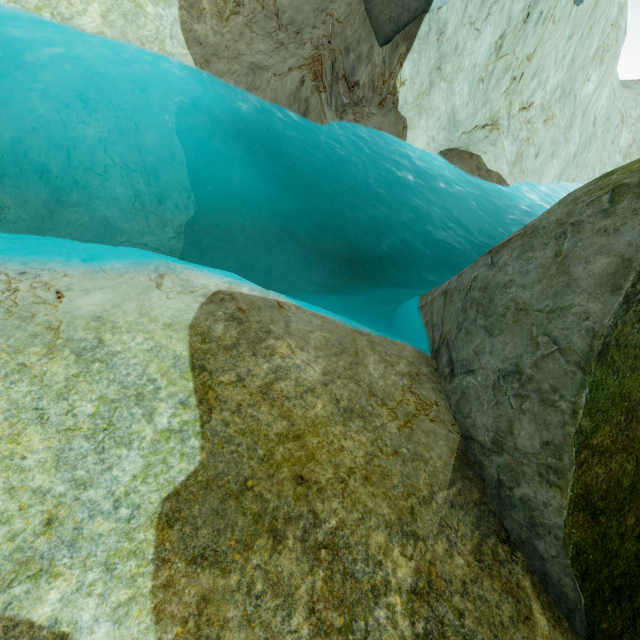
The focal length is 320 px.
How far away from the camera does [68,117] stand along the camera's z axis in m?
11.9

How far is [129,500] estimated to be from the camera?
13.0 feet

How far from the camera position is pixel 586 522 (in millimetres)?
4688

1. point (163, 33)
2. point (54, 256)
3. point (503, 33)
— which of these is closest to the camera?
point (54, 256)

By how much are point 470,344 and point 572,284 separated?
6.35 ft

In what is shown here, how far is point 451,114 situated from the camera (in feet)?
58.2

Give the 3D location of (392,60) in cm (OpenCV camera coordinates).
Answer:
(360, -1288, 1588)

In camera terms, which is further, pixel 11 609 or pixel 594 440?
pixel 594 440

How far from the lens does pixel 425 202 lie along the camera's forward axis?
1722 cm

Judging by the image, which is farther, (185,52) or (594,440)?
(185,52)

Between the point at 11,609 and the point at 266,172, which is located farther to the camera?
the point at 266,172

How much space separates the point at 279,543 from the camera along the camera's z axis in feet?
13.8

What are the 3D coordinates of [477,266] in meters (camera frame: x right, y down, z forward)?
(3.38, -1.15, 6.86)

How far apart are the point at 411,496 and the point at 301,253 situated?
514 inches

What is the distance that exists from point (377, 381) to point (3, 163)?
50.4ft

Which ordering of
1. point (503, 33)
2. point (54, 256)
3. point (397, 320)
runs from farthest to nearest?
point (503, 33) → point (397, 320) → point (54, 256)

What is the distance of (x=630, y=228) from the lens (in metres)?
4.50

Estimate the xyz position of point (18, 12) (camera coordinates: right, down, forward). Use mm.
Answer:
(-10953, -11171, 11625)

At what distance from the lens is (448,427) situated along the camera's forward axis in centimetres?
625

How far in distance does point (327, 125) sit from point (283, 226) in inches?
198

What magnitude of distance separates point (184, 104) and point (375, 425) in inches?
613

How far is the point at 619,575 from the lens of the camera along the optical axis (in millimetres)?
4676

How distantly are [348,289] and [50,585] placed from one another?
1285 cm
